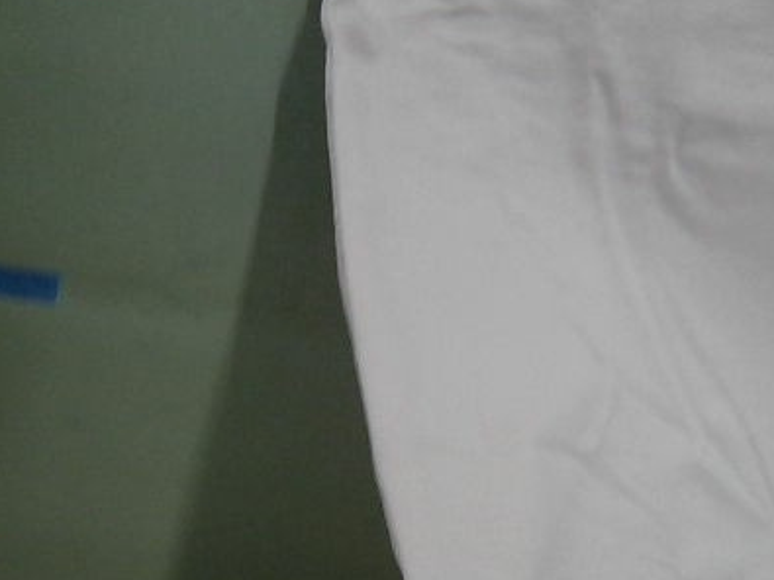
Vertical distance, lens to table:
324 millimetres
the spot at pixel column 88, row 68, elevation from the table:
0 millimetres
